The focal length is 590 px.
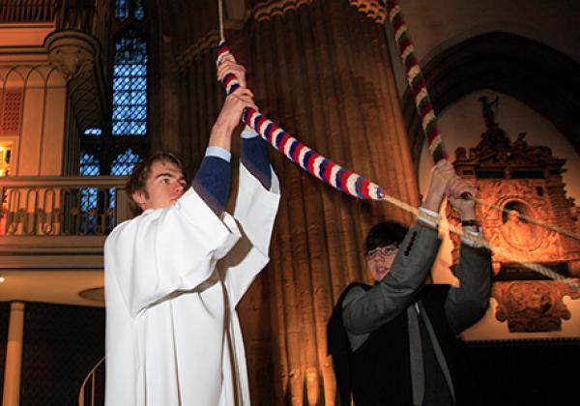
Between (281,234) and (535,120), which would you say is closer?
(281,234)

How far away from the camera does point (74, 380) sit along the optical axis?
966 centimetres

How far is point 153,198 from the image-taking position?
211 cm

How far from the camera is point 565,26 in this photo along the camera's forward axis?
30.9 feet

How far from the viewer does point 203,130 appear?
894 cm

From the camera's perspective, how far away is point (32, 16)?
432 inches

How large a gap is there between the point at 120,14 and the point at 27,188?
653 cm

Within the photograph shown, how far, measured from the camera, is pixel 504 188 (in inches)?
356

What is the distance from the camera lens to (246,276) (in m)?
2.13

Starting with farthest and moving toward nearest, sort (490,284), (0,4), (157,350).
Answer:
(0,4) → (490,284) → (157,350)

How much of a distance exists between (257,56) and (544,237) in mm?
5036

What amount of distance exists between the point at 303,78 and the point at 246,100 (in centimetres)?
495

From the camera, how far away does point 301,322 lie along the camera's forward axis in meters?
5.69

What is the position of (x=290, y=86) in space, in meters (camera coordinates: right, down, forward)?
(0.01, -1.35, 6.84)

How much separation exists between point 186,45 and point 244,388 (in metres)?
8.56

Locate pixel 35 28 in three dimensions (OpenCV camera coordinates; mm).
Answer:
(-4682, -3207, 10836)

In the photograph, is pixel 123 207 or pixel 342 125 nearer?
pixel 342 125

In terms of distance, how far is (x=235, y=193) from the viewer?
2232mm

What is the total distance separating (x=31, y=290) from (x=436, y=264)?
20.1ft

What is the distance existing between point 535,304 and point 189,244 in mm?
7733

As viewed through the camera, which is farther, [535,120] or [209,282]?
[535,120]

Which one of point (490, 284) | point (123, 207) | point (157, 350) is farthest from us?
point (123, 207)

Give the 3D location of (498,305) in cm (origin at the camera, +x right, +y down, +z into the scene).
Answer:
(295, 146, 834)
